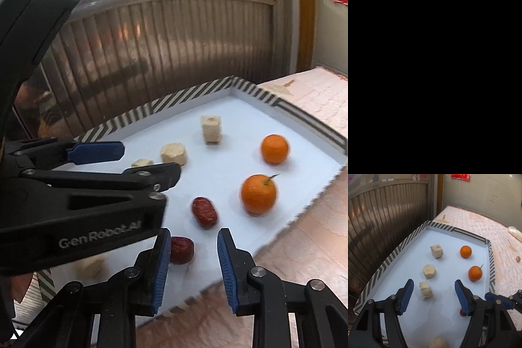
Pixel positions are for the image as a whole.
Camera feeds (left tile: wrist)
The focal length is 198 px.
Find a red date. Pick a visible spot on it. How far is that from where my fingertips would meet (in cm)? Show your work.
Where the fingertips would meet: pixel (191, 239), depth ≈ 12.9 cm
Red date: pixel (204, 213), depth ≈ 15.5 cm
Forward = object depth − fingertip depth = 15.5 − 12.9 = 2.6 cm
Right of the fingertips ≈ 1.0 cm
Down from the fingertips ≈ -1.4 cm
Straight-line distance = √(forward² + right² + down²) = √(2.6² + 1.0² + (-1.4)²) = 3.1 cm
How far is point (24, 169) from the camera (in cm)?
6.8
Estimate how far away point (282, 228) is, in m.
0.151
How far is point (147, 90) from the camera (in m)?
0.374
